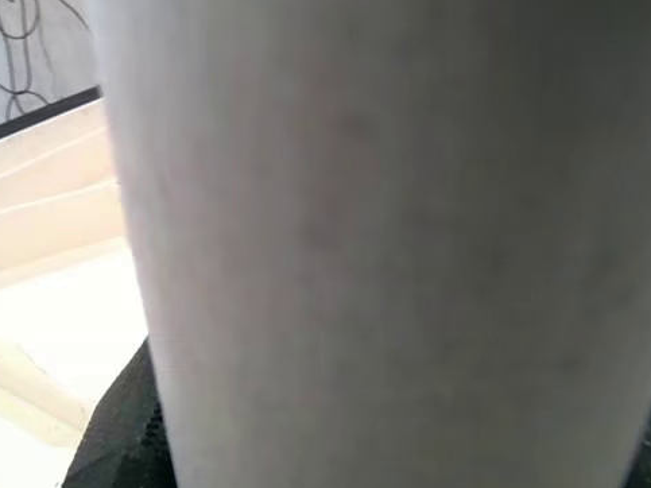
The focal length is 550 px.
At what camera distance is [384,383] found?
0.191ft

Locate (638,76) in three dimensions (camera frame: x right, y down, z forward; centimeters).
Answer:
(2.6, -1.4, 4.6)

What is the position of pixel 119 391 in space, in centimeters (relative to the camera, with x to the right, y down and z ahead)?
(-2.6, 1.9, 7.0)

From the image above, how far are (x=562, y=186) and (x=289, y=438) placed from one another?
39mm

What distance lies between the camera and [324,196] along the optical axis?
0.050 m

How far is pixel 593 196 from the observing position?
0.167 feet

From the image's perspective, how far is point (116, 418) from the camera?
0.066 m

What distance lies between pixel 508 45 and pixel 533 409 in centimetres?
3.8

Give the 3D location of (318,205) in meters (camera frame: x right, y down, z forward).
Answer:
(-0.001, -0.004, 0.050)

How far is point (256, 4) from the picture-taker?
0.144 ft

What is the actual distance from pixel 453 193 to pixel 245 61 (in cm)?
2.2

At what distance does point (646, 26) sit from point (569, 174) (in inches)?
0.52

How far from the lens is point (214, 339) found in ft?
0.195

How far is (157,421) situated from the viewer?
0.066 m

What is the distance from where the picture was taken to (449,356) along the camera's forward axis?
0.057 metres

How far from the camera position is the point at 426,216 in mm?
50
